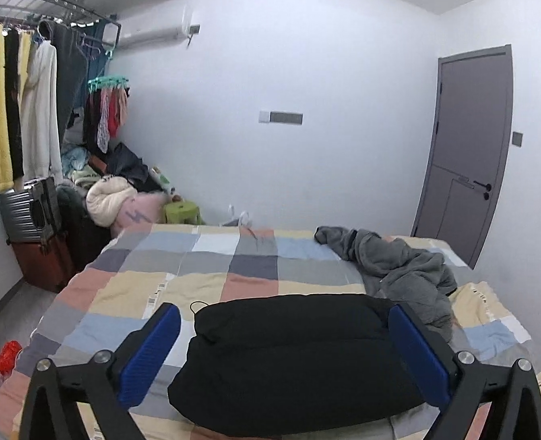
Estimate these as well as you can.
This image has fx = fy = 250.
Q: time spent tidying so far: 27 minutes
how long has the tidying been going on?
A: 27 minutes
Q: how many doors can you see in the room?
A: just one
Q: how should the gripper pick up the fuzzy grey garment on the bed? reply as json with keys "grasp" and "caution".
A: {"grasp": "pinch a raised fold of the fabric and lift slowly", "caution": "avoid catching the bed cover underneath"}
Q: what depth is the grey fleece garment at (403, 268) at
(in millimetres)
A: 739
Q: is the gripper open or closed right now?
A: the gripper is open.
